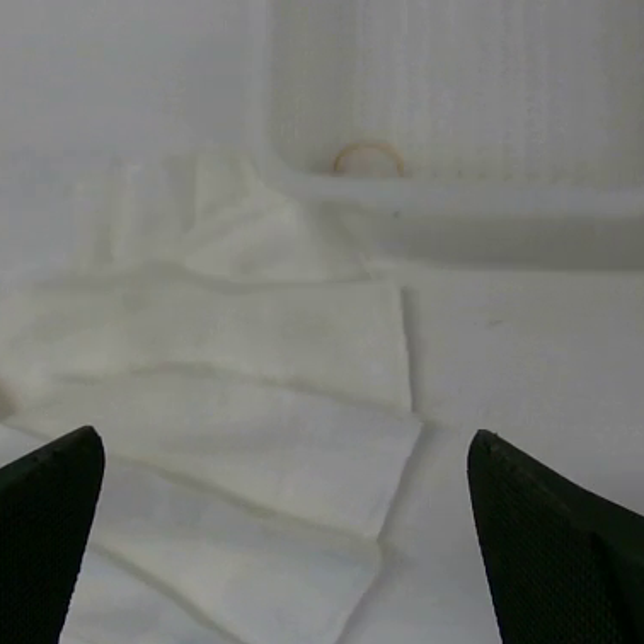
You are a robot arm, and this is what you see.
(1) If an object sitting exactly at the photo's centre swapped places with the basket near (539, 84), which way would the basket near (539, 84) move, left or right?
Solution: Left
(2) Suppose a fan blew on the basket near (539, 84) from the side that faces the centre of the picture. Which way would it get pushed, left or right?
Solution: Right
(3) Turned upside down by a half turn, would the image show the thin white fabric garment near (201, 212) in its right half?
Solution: Yes
